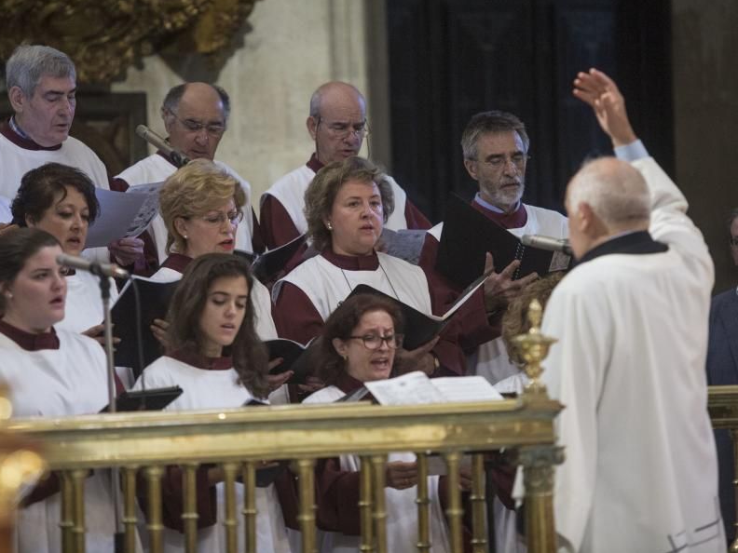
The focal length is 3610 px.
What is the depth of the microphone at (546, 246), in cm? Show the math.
Edge pixels: (520, 238), (571, 249)
Physical size across the line of sight ≈ 16.7 cm
Size in the image = √((571 − 520)² + (249 − 238)²) = 52 px
Depth = focal length × physical size ÷ size in the image = 3610 × 16.7 ÷ 52 = 1159.4 cm
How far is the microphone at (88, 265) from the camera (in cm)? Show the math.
Edge pixels: (57, 259), (128, 275)
Physical size across the line of sight ≈ 21.5 cm
Size in the image = √((128 − 57)² + (275 − 259)²) = 73 px
Depth = focal length × physical size ÷ size in the image = 3610 × 21.5 ÷ 73 = 1063.2 cm
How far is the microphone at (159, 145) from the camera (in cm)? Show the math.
Edge pixels: (137, 126), (185, 165)
Physical size across the line of sight ≈ 27.0 cm
Size in the image = √((185 − 137)² + (165 − 126)²) = 62 px
Depth = focal length × physical size ÷ size in the image = 3610 × 27.0 ÷ 62 = 1572.1 cm
